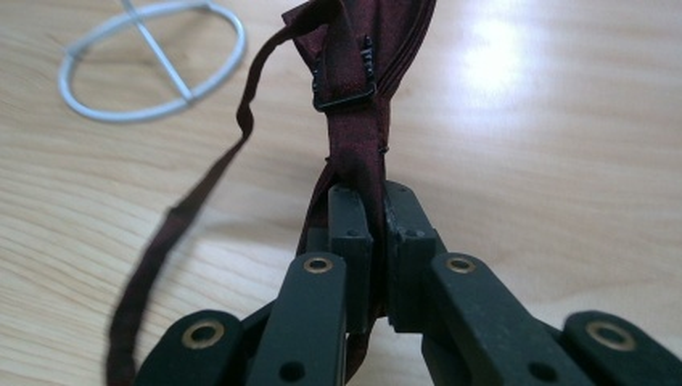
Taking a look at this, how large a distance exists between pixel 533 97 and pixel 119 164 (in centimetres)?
25.6

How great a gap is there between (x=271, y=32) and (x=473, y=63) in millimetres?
152

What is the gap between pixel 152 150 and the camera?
0.697 ft

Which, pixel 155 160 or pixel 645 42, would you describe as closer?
pixel 155 160

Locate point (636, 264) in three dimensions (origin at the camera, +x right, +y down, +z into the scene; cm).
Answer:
(13.4, 3.3, 15.7)

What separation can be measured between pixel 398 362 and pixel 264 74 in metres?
0.197

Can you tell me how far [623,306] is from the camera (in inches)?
5.83

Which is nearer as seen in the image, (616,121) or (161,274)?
(161,274)

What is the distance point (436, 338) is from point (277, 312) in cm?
3.5

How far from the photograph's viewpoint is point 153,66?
0.256 m

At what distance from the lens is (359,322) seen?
0.079 meters

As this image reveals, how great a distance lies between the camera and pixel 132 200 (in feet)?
0.635

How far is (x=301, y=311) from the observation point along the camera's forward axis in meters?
0.058

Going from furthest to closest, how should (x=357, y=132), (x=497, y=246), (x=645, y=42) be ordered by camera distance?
(x=645, y=42) > (x=497, y=246) > (x=357, y=132)

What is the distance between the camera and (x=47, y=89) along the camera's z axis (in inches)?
9.87

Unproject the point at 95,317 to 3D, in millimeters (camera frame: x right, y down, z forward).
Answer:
(-113, 58, 160)

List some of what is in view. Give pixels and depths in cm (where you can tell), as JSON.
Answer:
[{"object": "strap", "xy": [180, 217], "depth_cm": 18.6}, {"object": "bow tie", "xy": [354, 89]}]

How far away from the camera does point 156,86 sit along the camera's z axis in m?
0.244
